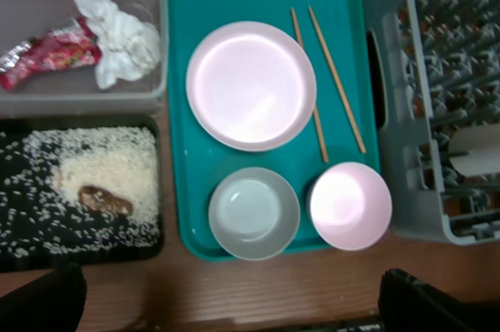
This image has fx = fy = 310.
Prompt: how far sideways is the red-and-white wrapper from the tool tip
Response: left: 21.9cm

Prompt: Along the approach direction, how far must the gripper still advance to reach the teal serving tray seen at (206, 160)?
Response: ~33.2cm

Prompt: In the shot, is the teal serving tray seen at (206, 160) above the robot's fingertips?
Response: yes

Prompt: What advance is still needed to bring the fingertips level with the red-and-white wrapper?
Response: ~35.5cm

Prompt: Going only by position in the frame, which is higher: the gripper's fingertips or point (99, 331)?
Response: the gripper's fingertips

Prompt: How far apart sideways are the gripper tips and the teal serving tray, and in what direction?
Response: left: 3.9cm

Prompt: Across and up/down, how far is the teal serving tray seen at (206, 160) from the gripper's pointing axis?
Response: left: 3.9cm, then down: 10.8cm

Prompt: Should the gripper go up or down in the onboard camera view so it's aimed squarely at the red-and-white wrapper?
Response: up

